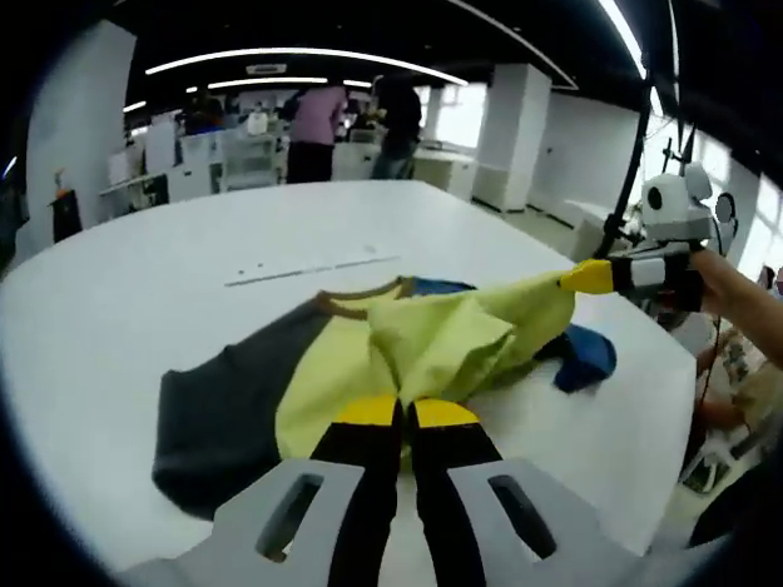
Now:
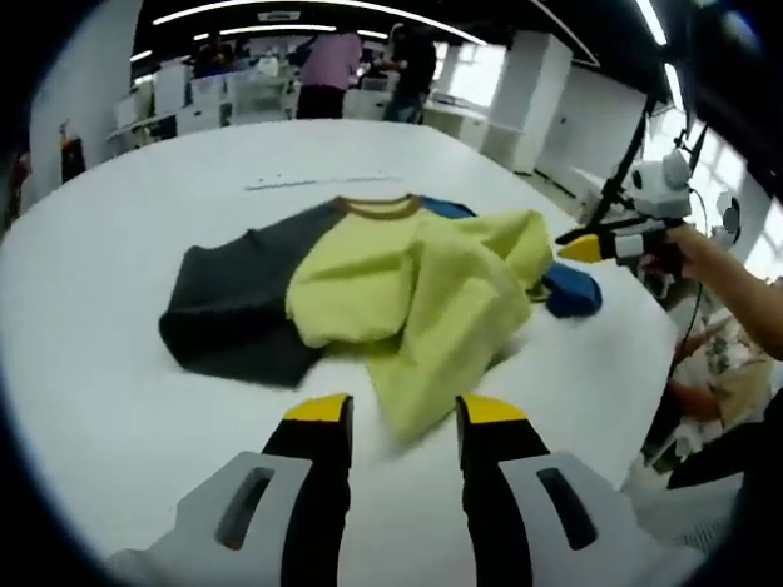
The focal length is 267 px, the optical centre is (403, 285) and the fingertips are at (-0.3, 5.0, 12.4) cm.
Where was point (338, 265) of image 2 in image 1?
[327, 387]
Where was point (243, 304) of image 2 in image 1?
[231, 446]
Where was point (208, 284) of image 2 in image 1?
[191, 421]
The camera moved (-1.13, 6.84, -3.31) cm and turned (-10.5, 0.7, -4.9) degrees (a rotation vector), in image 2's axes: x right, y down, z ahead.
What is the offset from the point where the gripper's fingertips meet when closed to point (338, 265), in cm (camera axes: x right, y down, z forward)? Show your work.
In image 1: (327, 387)
Lens distortion: too large to triangulate
Depth ~ 26.4 cm
Right of the camera = (x - centre x) * depth / focal length = (338 - 403) * 26.4 / 267 = -6.4 cm
Down from the camera = (y - centre y) * depth / focal length = (265 - 285) * 26.4 / 267 = -2.0 cm
Offset = (right, down, depth) - fingertips = (-6.4, -2.0, 26.4) - (-0.3, 5.0, 12.4) = (-6.1, -7.0, 14.0) cm
If I closed now, would that point be between the fingertips? no
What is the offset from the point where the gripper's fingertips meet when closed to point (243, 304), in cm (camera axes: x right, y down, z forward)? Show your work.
In image 1: (231, 446)
Lens distortion: too large to triangulate
Depth ~ 18.7 cm
Right of the camera ~ -12.9 cm
Down from the camera ~ 1.6 cm
Offset = (right, down, depth) - fingertips = (-12.9, 1.6, 18.7) - (-0.3, 5.0, 12.4) = (-12.6, -3.4, 6.3) cm
If I closed now, would that point be between the fingertips? no
